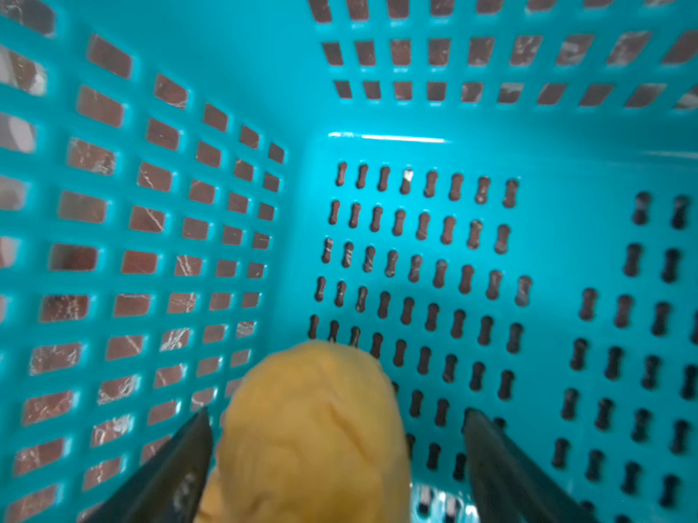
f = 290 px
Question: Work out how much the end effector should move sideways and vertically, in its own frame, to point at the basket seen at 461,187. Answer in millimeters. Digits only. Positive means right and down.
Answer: 45, -61

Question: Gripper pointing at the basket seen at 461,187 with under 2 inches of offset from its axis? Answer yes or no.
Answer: no

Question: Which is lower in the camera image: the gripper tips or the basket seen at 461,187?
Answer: the gripper tips

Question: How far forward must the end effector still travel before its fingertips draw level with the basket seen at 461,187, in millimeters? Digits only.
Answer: 44

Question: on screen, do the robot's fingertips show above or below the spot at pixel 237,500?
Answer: above

